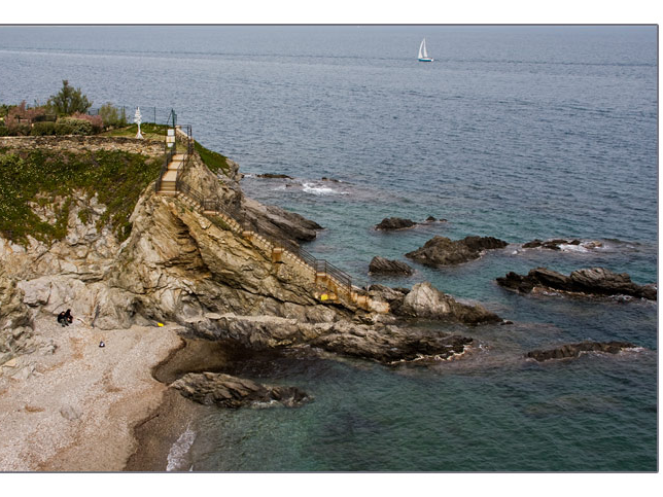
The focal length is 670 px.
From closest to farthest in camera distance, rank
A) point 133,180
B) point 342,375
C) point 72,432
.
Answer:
point 72,432, point 342,375, point 133,180

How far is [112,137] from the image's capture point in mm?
56030

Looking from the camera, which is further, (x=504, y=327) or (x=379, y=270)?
(x=379, y=270)

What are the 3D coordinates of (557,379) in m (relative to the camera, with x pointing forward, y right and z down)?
(43.58, 14.67, 8.49)

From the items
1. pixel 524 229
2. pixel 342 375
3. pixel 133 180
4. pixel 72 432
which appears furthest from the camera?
pixel 524 229

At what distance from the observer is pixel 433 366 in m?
45.5

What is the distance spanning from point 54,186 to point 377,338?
28.0 metres

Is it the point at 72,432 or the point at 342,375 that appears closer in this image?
the point at 72,432

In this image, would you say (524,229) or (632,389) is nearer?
(632,389)

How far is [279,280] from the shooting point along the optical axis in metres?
50.2

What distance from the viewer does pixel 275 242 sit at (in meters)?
50.8

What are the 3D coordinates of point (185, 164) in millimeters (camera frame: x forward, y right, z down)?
(53062, -11611, -6727)

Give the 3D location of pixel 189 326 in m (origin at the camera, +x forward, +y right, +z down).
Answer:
(48.39, -10.29, 5.69)

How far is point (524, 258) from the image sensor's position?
65.8 metres

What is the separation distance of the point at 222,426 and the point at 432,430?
39.4 ft

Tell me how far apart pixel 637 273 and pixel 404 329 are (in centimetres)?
2592

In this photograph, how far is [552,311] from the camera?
177 ft

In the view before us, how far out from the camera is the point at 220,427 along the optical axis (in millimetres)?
38321

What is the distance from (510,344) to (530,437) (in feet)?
40.0

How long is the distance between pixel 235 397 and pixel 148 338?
9.76m

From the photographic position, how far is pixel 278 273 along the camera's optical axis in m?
50.0

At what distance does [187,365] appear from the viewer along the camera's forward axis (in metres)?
44.6

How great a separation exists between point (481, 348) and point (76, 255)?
1220 inches
